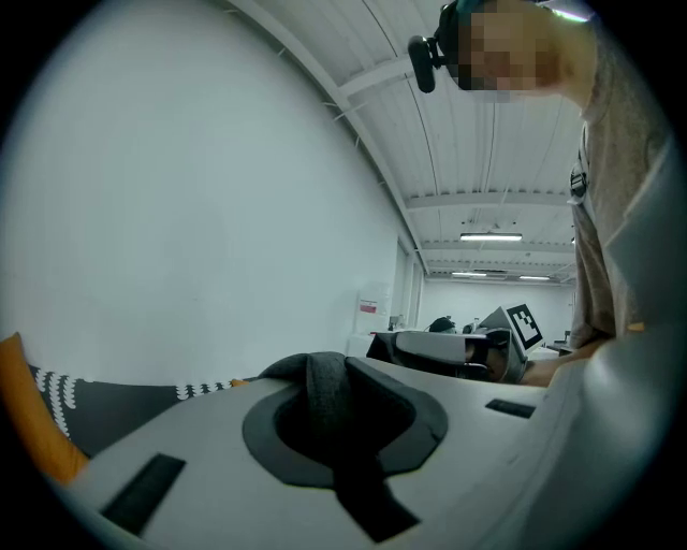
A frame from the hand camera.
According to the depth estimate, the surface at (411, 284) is 12.7 feet from the camera.
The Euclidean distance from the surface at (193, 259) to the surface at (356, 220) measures 4.4 feet.
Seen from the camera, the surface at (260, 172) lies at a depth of 2.3 feet.
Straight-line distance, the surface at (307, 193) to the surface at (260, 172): 1.1 feet.
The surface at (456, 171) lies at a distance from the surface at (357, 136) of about 4.3 feet.
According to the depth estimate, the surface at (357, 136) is 4.6 feet from the camera.
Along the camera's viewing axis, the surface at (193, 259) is 1.6 feet out.
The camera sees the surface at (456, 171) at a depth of 5.3 feet.
